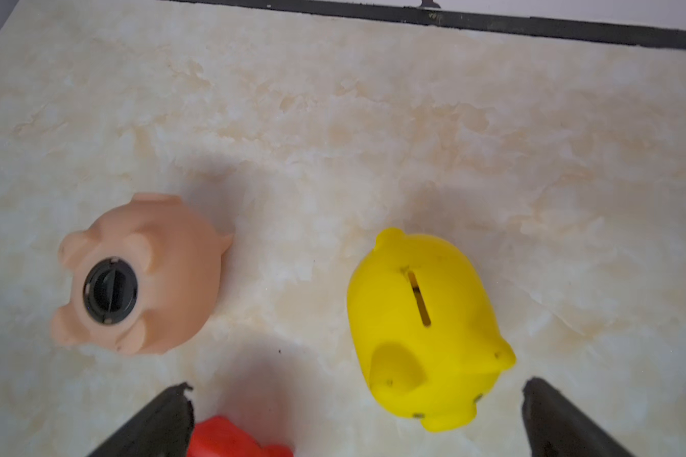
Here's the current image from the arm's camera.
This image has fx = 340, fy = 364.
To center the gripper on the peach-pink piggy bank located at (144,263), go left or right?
Left
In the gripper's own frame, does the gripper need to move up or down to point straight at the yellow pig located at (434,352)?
Down
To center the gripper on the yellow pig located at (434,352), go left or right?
Right
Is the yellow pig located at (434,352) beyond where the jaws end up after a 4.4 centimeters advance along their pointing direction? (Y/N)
Y
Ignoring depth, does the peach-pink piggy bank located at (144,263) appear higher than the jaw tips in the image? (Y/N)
Y
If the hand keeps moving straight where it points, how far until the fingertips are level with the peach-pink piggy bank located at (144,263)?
About 0.132 meters
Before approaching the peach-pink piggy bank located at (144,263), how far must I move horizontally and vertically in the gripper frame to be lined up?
Left by 0.146 meters, down by 0.049 meters
